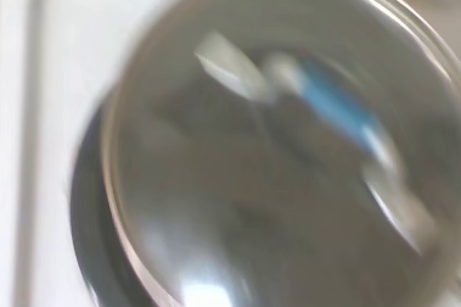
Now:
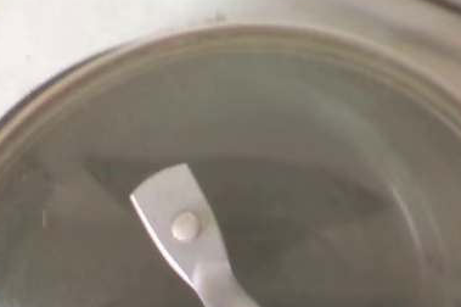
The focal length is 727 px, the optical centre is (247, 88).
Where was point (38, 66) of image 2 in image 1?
[93, 82]
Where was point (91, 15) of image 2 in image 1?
[113, 40]
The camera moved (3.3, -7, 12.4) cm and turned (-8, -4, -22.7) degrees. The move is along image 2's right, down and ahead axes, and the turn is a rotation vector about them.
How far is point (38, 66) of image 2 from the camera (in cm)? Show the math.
Match in image 1: (93, 82)
Lens distortion: small
With the camera's turn undone = (93, 82) rotated by (8, 4, 22.7) degrees = (176, -67)
Disparity in x = 176 − 38 = 138 px
Pixels from centre = 176 − 247 = -71 px
Depth = (focal length × move right − pixels from centre × move ahead) ÷ disparity = (727 × 3.3 − (-71) × 12.4) ÷ 138 = (2399.1 − (-880.4)) ÷ 138 = 3279.5 ÷ 138 = 23.8 cm
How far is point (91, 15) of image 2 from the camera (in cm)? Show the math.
Match in image 1: (113, 40)
Lens distortion: small
With the camera's turn undone = (113, 40) rotated by (8, 4, 22.7) degrees = (210, -99)
Disparity in x = 210 − 91 = 119 px
Pixels from centre = 210 − 247 = -37 px
Depth = (focal length × move right − pixels from centre × move ahead) ÷ disparity = (727 × 3.3 − (-37) × 12.4) ÷ 119 = (2399.1 − (-458.8)) ÷ 119 = 2857.9 ÷ 119 = 24.0 cm
